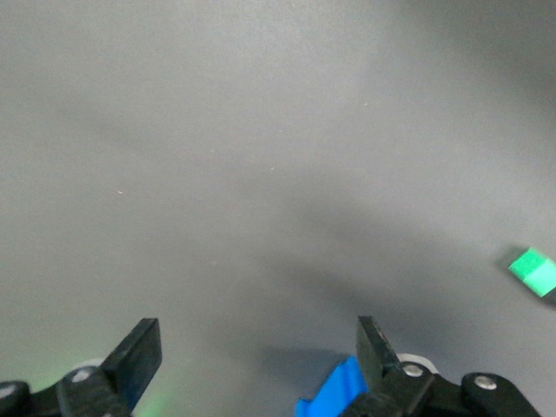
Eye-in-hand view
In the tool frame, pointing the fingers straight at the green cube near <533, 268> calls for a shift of 0.315 m right and 0.027 m down.
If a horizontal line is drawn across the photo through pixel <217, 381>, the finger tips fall above it.
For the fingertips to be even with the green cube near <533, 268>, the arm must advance 0.237 m.
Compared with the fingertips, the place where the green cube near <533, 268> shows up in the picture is higher.
